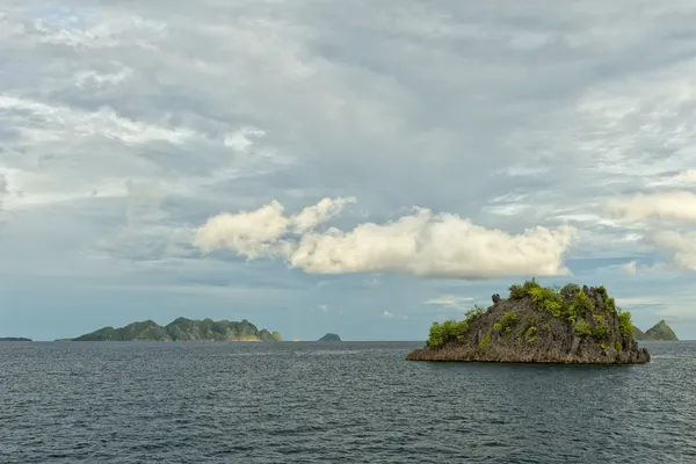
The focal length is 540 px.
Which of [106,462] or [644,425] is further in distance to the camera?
[644,425]

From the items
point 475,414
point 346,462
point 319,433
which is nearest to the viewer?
point 346,462

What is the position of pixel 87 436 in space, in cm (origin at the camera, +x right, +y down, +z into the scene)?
(-2774, 2181, 5769)

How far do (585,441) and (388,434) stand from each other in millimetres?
20016

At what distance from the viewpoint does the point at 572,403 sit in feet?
257

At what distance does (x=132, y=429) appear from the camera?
60.9 meters

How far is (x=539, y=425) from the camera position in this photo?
62.6 m

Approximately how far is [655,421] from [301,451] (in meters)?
44.3

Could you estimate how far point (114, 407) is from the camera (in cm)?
7738

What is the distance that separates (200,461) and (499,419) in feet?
121

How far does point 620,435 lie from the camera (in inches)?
2267

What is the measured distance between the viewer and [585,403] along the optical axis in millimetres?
78438

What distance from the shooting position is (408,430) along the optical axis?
59875 millimetres

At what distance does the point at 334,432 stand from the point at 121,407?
35.9 meters

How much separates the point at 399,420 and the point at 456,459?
18.6 meters

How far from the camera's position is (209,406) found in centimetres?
7806

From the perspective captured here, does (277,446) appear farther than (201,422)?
No

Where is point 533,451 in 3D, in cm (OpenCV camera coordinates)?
(1727, 2052, 5056)

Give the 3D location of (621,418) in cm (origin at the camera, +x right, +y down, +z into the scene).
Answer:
(3395, 2314, 6731)

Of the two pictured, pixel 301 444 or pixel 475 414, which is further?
pixel 475 414

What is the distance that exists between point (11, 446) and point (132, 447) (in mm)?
12558

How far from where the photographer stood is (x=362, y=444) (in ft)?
176

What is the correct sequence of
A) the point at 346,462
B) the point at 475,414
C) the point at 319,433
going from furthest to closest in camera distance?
the point at 475,414
the point at 319,433
the point at 346,462
